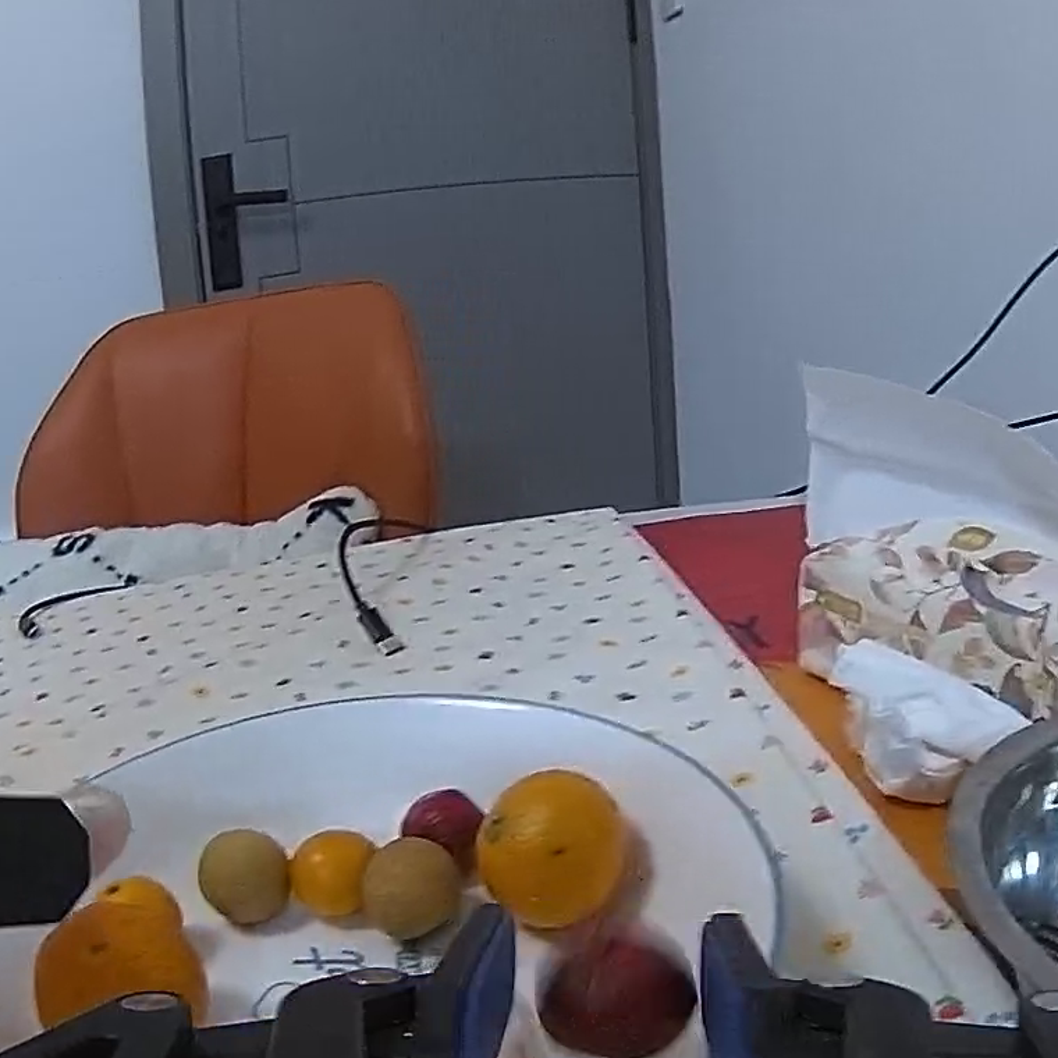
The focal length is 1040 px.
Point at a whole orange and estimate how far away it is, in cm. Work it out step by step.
Pixel: (554, 835)
Endpoints: (500, 795), (607, 901)
Span in pixels = √((607 − 500)² + (901 − 795)²) = 151 px
Physical span ≈ 3.7 cm
Distance = focal length × physical span ÷ span in pixels = 1040 × 3.7 ÷ 151 = 25.5 cm
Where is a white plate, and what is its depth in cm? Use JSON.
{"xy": [291, 773], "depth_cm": 30.5}
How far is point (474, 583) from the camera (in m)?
0.539
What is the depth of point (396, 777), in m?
0.306
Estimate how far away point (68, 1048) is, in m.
0.076
